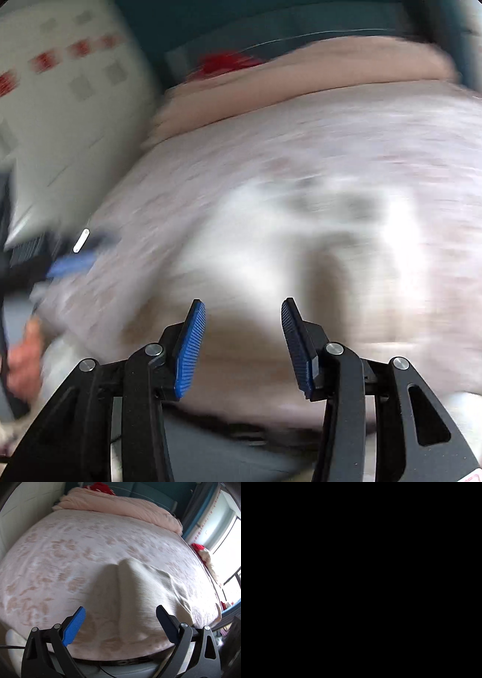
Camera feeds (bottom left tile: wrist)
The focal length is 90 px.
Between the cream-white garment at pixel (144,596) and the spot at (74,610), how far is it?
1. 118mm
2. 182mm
2
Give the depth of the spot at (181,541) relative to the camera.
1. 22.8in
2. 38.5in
2
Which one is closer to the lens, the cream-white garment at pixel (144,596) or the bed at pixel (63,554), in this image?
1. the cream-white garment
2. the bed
1
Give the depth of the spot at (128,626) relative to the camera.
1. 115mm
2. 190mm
2
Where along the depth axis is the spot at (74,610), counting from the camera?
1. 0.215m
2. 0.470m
1
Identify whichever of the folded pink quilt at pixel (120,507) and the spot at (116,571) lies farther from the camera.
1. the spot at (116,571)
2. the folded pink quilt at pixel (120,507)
2
